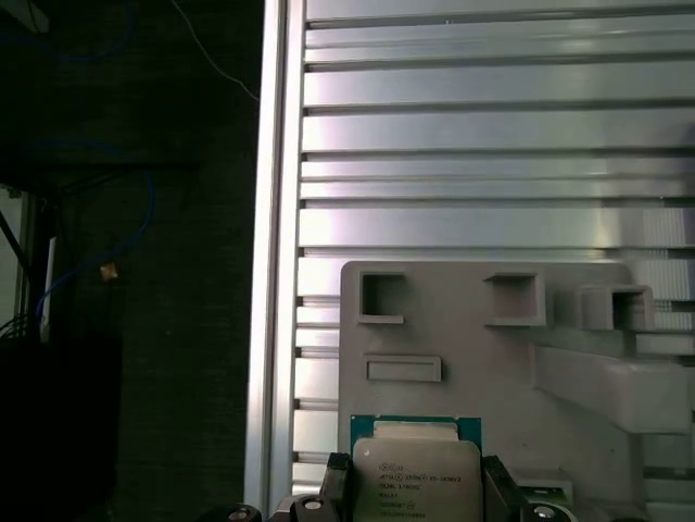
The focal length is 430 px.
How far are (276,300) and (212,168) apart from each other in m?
1.034

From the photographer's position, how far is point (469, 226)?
1.109 feet

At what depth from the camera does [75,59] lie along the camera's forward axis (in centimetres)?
135.4

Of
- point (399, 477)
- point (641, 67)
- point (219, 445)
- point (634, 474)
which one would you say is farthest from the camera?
point (219, 445)

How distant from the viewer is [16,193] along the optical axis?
116.1 centimetres

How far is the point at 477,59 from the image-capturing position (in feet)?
1.157

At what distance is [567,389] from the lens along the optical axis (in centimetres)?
25.4

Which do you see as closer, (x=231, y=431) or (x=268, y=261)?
(x=268, y=261)

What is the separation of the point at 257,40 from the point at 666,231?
1292mm

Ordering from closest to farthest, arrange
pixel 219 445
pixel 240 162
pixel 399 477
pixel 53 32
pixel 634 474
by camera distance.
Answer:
pixel 399 477 < pixel 634 474 < pixel 219 445 < pixel 240 162 < pixel 53 32

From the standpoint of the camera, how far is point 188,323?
4.008 ft

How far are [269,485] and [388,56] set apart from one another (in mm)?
361

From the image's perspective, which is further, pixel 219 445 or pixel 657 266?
pixel 219 445

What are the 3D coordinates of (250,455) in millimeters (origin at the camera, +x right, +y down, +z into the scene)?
(-76, 146, 331)

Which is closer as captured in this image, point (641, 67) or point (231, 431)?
point (641, 67)

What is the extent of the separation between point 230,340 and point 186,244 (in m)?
0.313

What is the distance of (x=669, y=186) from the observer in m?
0.327

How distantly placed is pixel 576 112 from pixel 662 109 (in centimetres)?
6.6

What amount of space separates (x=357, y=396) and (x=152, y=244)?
1.116m

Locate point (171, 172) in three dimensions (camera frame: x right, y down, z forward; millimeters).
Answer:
(-529, -281, 1280)

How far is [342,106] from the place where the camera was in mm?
360

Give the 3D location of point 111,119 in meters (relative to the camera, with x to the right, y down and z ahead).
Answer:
(-0.732, -0.455, 1.317)

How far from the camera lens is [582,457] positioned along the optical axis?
11.99 inches
